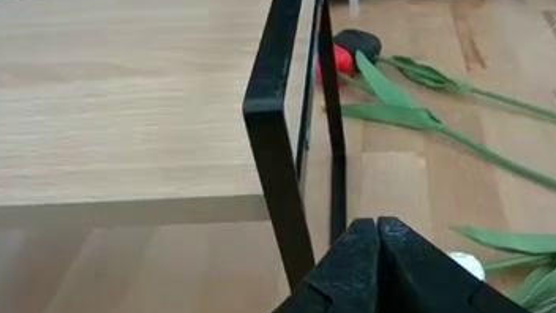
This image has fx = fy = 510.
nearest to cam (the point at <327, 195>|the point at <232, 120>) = the point at <232, 120>
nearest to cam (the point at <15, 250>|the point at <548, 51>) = the point at <15, 250>
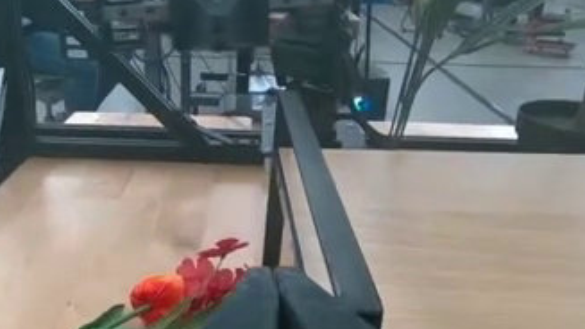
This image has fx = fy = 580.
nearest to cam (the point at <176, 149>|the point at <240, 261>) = the point at <240, 261>
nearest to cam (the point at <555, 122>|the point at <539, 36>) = the point at <555, 122>
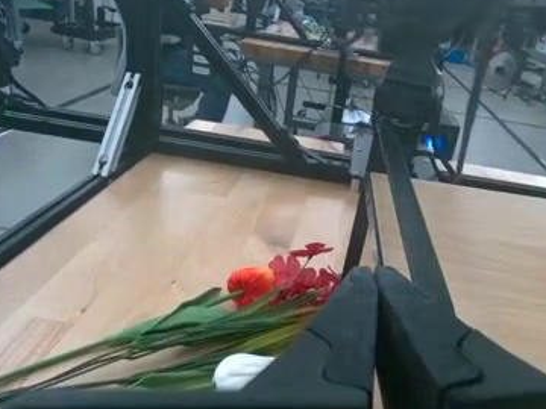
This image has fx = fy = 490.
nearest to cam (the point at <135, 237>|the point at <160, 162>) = the point at <135, 237>
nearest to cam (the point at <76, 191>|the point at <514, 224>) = the point at <514, 224>
